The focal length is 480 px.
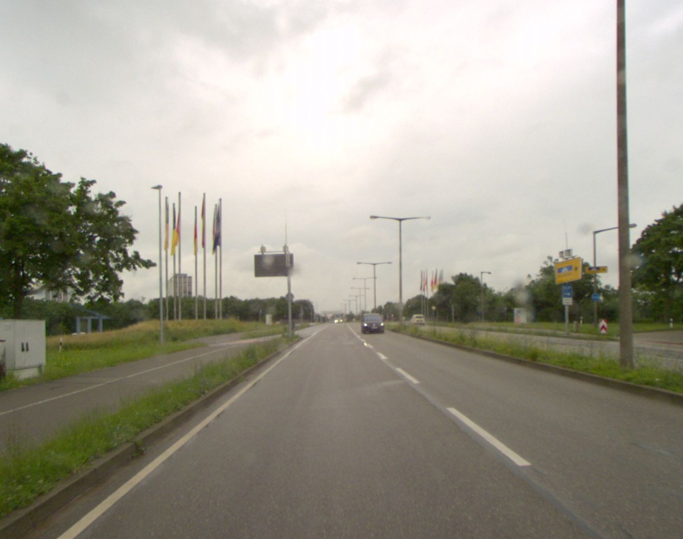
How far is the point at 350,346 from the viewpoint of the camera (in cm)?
2466

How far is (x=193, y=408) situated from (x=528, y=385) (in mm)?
6955

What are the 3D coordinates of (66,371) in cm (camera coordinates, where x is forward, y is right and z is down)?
(1191, -711, 265)

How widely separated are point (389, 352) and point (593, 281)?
6047 cm

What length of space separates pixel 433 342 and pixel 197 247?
2354 inches

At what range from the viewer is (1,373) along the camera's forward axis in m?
9.50

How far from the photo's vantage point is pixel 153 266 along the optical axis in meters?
33.0

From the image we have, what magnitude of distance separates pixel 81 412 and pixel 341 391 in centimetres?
506

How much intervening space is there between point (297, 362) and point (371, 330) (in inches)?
999

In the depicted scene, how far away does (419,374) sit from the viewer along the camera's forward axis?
41.1 feet

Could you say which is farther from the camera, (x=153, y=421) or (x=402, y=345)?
(x=402, y=345)

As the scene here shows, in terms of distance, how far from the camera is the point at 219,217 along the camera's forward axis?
73.7 meters

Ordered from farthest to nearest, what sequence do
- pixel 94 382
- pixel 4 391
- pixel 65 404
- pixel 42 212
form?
pixel 42 212 → pixel 94 382 → pixel 4 391 → pixel 65 404

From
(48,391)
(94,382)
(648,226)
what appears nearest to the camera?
(48,391)

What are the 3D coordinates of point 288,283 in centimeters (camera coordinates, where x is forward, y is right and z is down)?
(3168, -359, 105)

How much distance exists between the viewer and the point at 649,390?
26.6 ft

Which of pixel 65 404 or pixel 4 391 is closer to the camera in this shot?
pixel 65 404

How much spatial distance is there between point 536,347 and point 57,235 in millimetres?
24346

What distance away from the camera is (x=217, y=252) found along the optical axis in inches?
3014

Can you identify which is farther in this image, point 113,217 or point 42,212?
point 113,217

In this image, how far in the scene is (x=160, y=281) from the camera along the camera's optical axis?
24.9 m

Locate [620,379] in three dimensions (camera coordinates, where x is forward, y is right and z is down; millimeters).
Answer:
(9132, 5331, 2138)

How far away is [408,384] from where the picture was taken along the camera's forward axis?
36.0 feet
